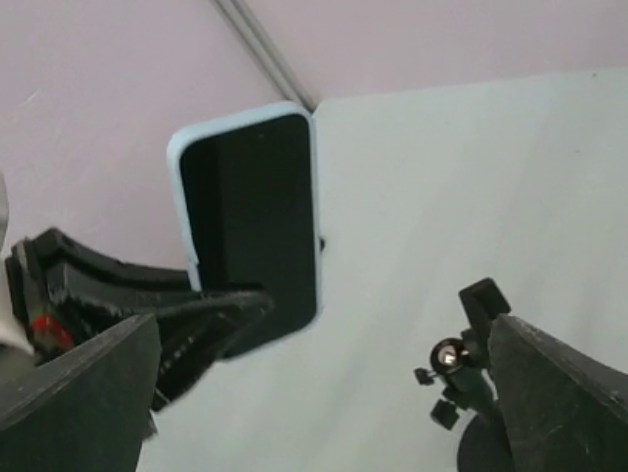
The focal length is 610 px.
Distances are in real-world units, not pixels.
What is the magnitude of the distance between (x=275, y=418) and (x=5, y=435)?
23.77 inches

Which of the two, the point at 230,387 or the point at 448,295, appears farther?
the point at 230,387

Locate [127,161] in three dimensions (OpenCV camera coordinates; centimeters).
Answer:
(-26.2, -10.5, 85.8)

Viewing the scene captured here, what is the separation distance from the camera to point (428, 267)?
0.676 m

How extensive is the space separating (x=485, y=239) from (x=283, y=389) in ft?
0.921

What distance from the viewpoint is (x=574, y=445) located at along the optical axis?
0.098 metres

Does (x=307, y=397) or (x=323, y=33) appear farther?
(x=323, y=33)

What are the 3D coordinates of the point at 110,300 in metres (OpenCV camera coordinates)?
(-0.098, 0.031, 0.291)

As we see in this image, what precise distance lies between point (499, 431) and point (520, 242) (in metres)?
0.241

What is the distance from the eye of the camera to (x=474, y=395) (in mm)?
395

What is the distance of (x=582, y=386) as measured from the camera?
0.096 meters

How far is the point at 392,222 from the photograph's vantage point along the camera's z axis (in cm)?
75.6

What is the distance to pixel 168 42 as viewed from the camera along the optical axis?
89.2 centimetres

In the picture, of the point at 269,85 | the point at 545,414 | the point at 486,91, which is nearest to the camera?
the point at 545,414

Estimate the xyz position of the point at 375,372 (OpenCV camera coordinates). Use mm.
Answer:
(65, 143, 625)

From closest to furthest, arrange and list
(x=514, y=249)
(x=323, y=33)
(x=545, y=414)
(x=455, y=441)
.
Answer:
1. (x=545, y=414)
2. (x=455, y=441)
3. (x=514, y=249)
4. (x=323, y=33)

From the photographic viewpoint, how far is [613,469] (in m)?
0.084

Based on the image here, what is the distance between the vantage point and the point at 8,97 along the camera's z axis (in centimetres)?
74.3

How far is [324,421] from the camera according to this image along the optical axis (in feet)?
2.030

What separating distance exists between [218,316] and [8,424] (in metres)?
0.241

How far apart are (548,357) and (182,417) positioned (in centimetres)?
68.9

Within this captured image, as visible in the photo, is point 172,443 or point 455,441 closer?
point 455,441
